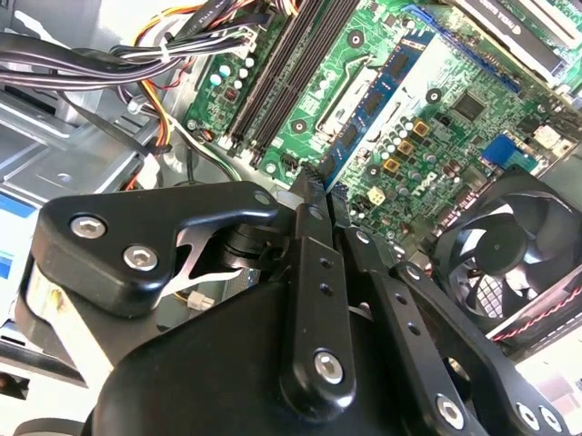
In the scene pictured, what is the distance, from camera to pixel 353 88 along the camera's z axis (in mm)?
267

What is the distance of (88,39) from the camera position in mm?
269

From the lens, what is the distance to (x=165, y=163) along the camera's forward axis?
31.3cm

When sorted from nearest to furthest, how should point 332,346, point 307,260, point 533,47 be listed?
point 332,346 → point 307,260 → point 533,47

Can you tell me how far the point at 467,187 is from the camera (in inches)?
12.17

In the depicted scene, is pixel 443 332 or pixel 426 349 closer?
pixel 426 349

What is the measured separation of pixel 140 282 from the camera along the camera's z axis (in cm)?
6.9

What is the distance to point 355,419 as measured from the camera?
6.3 cm

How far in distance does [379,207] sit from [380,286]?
0.793ft

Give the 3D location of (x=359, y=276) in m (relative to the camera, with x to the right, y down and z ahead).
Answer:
(0.020, 0.017, 0.102)

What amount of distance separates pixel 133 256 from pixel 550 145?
0.300 meters

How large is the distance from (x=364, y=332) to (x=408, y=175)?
247mm

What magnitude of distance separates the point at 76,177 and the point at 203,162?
136 millimetres

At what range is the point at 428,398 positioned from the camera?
0.064 metres

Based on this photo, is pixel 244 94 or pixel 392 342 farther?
pixel 244 94

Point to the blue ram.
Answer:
(373, 99)

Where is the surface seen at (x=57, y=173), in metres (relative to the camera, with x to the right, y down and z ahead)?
(-0.114, -0.021, 0.176)

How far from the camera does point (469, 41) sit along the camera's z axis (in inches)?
8.46
